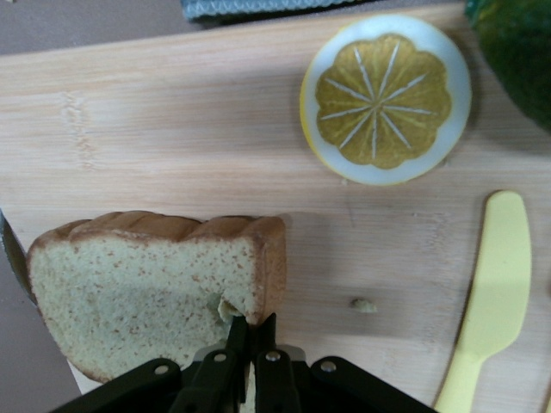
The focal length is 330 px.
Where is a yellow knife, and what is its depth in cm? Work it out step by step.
Location: (485, 301)
Edge pixels: (468, 300), (525, 314)
Apparent size = sqrt((525 - 468)**2 + (314 - 300)**2) = 59 px
Actual size ~ 2.3 cm
Distance = focal length * actual size / apparent size = 330 * 2.3 / 59 = 12.9 cm
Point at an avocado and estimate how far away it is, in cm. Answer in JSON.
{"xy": [517, 52], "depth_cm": 7.2}
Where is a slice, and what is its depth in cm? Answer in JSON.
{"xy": [138, 284], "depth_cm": 15.2}
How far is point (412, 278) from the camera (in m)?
0.145
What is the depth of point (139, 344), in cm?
16.6
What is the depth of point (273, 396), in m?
0.089
